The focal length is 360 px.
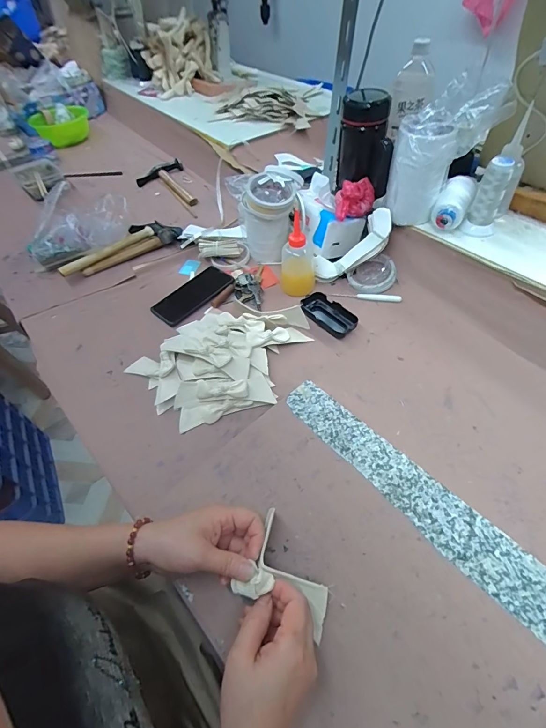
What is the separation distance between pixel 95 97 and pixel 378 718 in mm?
1894

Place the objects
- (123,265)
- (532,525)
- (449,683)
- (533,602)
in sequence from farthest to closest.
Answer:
(123,265) → (532,525) → (533,602) → (449,683)

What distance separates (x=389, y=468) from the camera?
0.46 metres

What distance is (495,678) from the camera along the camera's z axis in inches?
12.97

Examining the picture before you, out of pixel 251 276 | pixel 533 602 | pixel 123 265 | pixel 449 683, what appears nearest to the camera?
pixel 449 683

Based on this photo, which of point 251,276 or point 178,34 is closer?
point 251,276

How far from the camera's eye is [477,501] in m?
0.45

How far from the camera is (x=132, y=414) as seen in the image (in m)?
0.57

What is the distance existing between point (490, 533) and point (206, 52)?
63.31 inches

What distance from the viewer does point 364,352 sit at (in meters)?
0.61

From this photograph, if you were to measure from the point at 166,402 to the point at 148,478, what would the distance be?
11.6 centimetres

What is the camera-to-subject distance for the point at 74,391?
1.979 ft

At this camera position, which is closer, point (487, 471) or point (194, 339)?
point (487, 471)

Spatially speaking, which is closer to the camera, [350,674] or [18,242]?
[350,674]

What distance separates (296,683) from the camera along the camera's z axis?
289mm

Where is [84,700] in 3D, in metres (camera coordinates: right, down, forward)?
(-0.125, 0.224, 0.239)

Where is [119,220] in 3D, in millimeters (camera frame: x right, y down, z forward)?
(-341, -318, 801)

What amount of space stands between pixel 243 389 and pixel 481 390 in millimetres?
357

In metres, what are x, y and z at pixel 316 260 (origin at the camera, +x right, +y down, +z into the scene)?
(0.085, -0.202, 0.705)

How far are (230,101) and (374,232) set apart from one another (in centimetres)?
76.8

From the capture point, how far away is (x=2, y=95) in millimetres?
1309

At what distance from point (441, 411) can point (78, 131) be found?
4.711ft

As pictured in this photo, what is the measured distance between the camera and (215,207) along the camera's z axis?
0.93 meters
